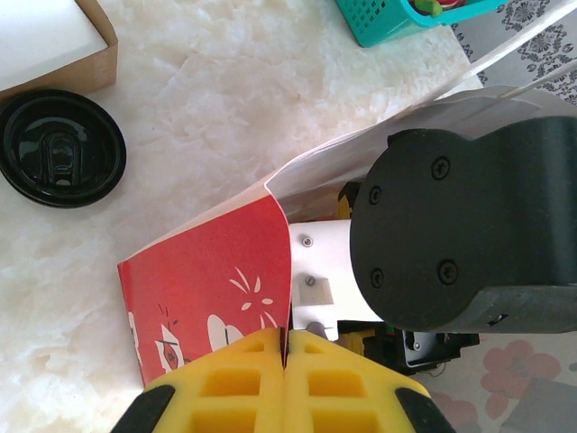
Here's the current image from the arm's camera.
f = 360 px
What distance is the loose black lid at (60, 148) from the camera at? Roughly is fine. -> Roughly 0.28 m.
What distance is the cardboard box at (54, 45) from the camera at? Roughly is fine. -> Roughly 0.28 m.
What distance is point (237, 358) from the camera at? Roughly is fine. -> Roughly 0.07 m.
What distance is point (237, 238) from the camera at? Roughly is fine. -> Roughly 0.12 m.
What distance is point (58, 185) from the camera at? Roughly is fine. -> Roughly 0.28 m.
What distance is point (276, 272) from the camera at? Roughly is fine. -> Roughly 0.10 m.
